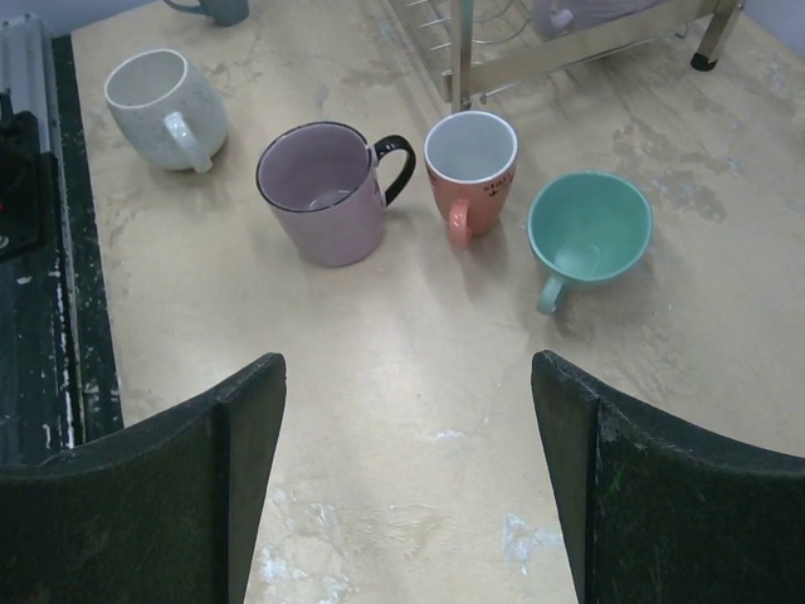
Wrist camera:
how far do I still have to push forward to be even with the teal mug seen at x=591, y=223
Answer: 21.8 centimeters
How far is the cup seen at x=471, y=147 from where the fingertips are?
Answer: 27.9 centimeters
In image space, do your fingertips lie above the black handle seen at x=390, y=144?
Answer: No
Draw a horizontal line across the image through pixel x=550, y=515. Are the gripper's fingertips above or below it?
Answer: Above
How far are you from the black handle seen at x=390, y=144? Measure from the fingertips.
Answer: 27.4 centimeters
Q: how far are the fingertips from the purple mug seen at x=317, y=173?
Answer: 31.2 centimeters
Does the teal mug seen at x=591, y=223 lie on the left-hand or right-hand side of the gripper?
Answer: Right
